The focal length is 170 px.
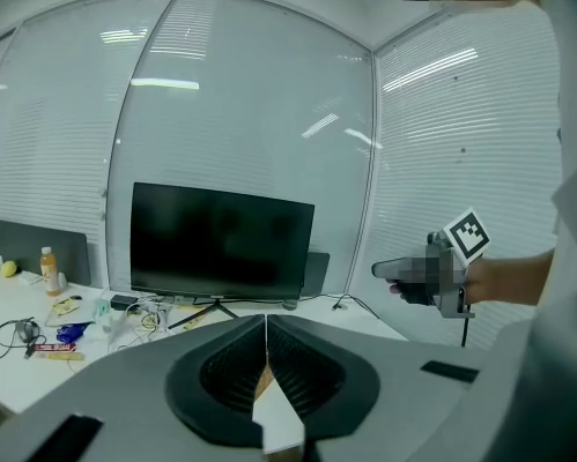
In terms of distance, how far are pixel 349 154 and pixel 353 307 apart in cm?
82.1

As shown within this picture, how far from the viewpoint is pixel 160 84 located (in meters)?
0.476

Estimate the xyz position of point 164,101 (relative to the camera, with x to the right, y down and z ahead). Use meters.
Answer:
(-0.485, -0.533, 0.502)

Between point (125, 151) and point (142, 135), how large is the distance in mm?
95

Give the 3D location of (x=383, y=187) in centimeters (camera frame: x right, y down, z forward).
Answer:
(53.6, -24.2, 92.1)

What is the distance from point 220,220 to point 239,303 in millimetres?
413

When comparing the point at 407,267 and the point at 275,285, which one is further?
the point at 275,285

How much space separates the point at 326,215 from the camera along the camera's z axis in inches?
35.24

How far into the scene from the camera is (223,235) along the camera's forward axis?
529 mm

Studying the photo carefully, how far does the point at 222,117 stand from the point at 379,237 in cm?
96.9

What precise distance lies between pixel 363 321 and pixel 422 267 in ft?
2.048

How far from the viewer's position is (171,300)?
1.893 ft

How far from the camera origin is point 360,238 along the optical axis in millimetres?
1013

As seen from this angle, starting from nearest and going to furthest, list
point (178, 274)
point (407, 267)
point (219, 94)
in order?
point (407, 267) < point (178, 274) < point (219, 94)

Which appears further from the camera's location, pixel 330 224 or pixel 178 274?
pixel 330 224

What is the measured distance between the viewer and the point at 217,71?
1.842 ft

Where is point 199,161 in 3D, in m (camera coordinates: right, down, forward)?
(-0.348, -0.280, 0.609)

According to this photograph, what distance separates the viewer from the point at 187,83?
524 mm

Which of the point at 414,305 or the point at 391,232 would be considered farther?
the point at 391,232

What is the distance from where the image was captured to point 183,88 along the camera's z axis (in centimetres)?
52.1

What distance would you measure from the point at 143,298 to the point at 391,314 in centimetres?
111.7

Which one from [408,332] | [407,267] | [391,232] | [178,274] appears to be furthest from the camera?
[391,232]

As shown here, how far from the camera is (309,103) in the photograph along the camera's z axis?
759 mm
